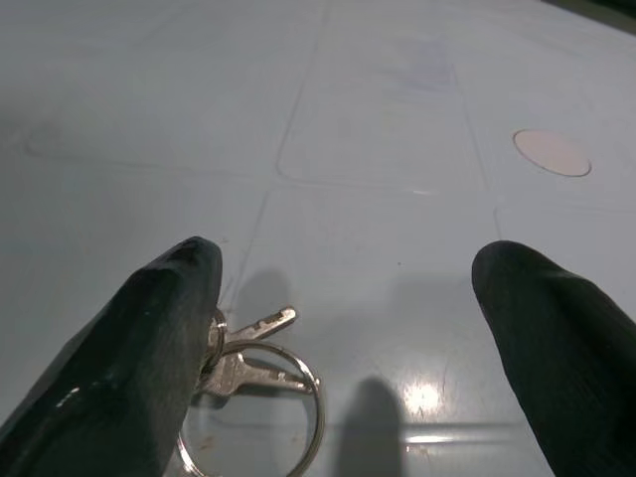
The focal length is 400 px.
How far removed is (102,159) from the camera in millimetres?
172

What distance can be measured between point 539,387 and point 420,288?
7.7 centimetres

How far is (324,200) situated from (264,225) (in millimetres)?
31

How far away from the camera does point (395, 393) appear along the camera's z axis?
4.84 inches

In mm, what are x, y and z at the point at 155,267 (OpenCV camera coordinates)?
(-31, 6, 77)

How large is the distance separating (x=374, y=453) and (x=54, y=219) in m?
0.134

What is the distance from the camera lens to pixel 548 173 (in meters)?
0.226

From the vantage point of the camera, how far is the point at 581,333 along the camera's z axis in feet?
0.212

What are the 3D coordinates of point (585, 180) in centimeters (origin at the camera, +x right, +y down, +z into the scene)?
(15.2, -3.2, 22.8)

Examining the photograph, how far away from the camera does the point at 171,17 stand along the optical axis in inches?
11.32

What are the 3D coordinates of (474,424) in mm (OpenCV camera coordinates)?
(46, 56, 120)

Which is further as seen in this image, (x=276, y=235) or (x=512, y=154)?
(x=512, y=154)

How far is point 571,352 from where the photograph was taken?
66 mm

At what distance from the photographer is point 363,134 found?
8.69 inches

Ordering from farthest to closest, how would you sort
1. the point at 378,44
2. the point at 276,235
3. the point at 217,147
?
the point at 378,44, the point at 217,147, the point at 276,235

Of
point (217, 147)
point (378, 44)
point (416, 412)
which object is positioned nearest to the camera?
point (416, 412)

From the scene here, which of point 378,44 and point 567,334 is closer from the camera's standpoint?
point 567,334

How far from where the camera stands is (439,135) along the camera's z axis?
235 mm

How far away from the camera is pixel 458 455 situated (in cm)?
11.3

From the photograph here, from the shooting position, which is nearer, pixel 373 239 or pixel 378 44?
pixel 373 239

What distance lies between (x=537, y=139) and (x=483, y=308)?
197 mm

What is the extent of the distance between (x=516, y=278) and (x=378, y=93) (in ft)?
0.663

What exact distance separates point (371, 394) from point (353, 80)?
0.208 m
